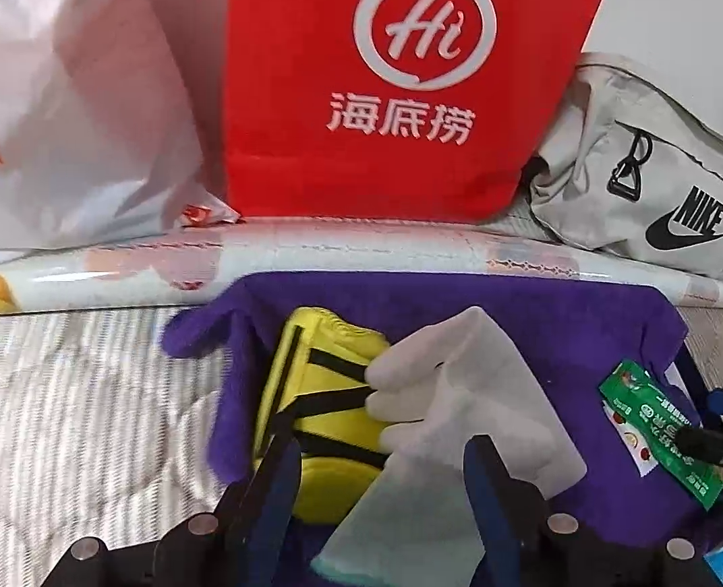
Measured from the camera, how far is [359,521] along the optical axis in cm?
14.3

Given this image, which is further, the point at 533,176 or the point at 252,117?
the point at 533,176

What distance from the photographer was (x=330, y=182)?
286mm

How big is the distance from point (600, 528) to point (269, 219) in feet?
0.995

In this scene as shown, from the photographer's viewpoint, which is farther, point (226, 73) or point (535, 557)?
point (226, 73)

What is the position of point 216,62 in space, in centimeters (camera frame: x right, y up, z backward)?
(-9.6, 15.4, -23.1)

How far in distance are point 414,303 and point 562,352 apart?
118mm

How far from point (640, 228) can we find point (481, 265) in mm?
187

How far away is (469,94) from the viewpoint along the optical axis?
0.797 feet

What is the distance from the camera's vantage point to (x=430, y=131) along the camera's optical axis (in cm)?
26.3

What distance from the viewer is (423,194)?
0.304m

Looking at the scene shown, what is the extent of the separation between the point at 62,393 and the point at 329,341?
0.522 feet

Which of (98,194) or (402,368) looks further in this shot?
(98,194)

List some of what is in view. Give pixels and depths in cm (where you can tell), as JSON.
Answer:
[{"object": "purple towel", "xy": [442, 303], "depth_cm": 24.5}, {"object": "white plastic bag", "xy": [52, 94]}, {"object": "pale sock", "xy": [456, 411], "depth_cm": 14.1}, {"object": "yellow pouch", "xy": [322, 404], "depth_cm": 18.4}, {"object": "red paper bag", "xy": [390, 47], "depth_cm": 21.3}]

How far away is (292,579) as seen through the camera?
0.137m

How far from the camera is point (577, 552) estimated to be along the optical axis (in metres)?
0.058

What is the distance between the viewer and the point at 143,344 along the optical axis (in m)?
0.217

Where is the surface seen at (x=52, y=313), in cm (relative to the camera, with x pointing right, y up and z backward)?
(-20.1, -0.7, -21.5)
